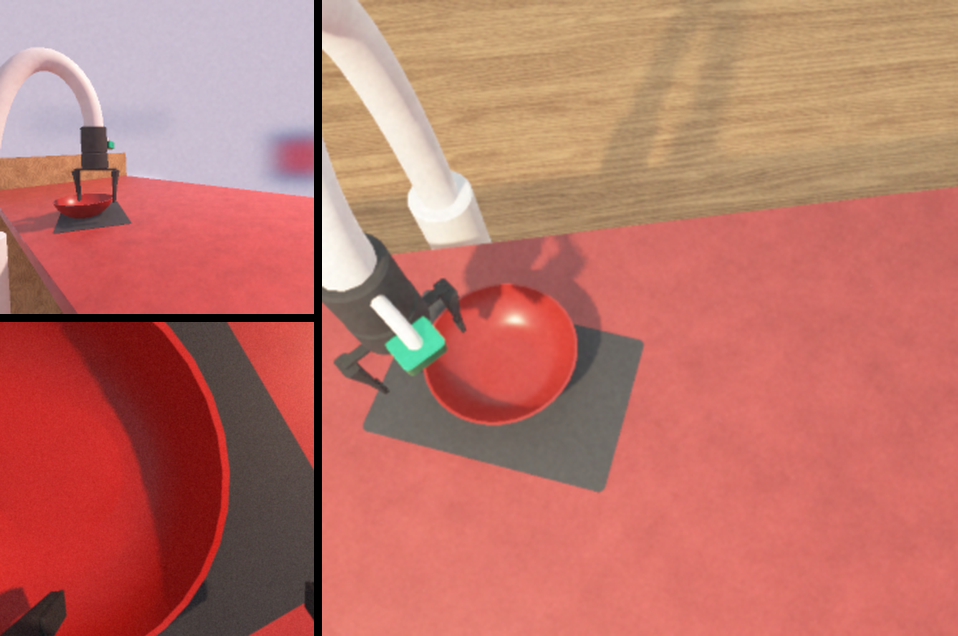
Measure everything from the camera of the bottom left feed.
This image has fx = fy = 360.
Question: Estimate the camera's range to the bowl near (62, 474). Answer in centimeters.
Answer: Around 20.7 centimeters.

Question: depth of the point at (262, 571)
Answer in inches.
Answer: Around 8.2 inches.

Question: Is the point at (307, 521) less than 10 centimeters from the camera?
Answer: No.

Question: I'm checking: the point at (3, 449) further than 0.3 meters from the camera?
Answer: No.

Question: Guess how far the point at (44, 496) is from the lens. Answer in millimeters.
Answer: Around 210 millimeters.

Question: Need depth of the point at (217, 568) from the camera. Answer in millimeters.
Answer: Around 211 millimeters.

